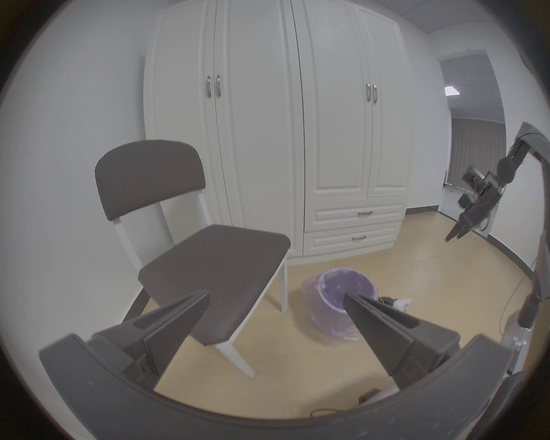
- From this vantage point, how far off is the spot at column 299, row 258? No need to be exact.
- 95 cm.
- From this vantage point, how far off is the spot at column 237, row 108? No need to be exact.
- 56 cm.
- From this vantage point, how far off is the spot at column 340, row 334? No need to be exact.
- 41 cm.
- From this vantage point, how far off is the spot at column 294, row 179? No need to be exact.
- 72 cm.
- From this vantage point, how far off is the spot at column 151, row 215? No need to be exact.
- 82 cm.
